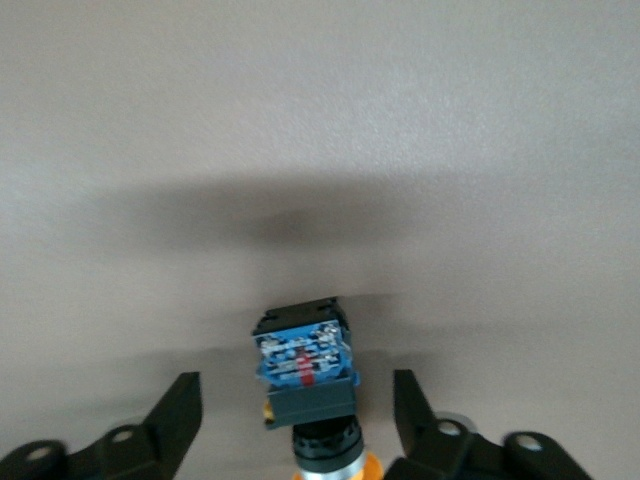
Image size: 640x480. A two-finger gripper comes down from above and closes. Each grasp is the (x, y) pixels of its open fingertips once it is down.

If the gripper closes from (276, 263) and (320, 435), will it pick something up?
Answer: Yes

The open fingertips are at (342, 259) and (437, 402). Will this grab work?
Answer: No

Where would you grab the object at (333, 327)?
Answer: [[241, 364], [378, 337]]

